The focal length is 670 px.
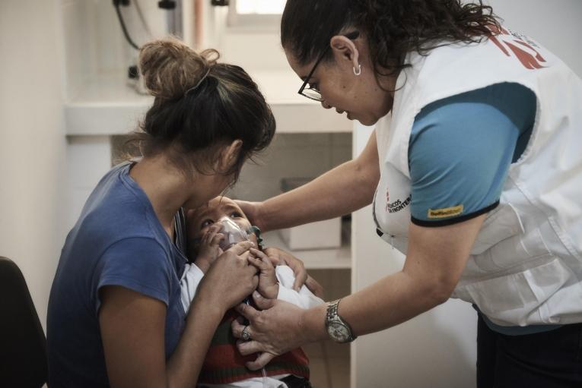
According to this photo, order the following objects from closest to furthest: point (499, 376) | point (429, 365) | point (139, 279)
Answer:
point (139, 279), point (499, 376), point (429, 365)

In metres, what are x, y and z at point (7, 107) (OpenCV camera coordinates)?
(-0.77, -0.24, 1.83)

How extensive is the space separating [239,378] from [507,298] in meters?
0.58

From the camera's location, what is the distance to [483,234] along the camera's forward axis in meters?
1.28

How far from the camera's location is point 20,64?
193 centimetres

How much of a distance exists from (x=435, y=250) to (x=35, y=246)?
1375mm

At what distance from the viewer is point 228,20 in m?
3.20

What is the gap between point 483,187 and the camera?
1119mm

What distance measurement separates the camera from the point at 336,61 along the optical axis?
1250 mm

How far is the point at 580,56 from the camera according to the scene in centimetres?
206

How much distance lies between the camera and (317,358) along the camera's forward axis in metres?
3.07

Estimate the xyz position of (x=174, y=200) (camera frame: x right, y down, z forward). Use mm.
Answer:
(-233, 14, 1346)

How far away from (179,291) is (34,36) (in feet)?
3.63

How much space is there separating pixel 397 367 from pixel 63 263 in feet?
4.48

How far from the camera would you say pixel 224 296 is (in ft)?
4.60

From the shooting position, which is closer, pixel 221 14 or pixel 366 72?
pixel 366 72

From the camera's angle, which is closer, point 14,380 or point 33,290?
point 14,380

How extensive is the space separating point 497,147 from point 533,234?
24 centimetres

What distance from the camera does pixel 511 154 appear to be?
1160 millimetres

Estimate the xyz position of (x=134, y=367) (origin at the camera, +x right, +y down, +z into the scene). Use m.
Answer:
(-0.29, 0.32, 1.23)

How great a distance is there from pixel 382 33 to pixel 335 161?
1.67 metres

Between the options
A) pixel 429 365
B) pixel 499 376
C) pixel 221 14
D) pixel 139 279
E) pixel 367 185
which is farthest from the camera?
pixel 221 14

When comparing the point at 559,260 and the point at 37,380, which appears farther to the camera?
the point at 37,380
